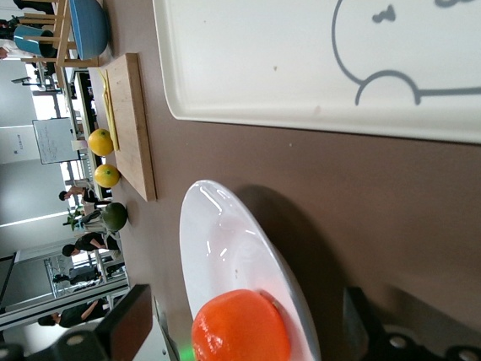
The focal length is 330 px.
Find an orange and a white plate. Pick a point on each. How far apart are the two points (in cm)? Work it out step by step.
Orange: pixel (239, 333), depth ≈ 20.2 cm
White plate: pixel (228, 253), depth ≈ 28.1 cm
Offset in the image plane ≈ 3.6 cm
Depth offset = 28.1 - 20.2 = 7.9 cm
Straight-line distance = sqrt(offset in the image plane^2 + depth offset^2) = sqrt(3.6^2 + 7.9^2) = 8.7 cm
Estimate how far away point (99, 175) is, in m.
0.866
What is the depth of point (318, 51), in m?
0.158
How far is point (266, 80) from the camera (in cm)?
20.1
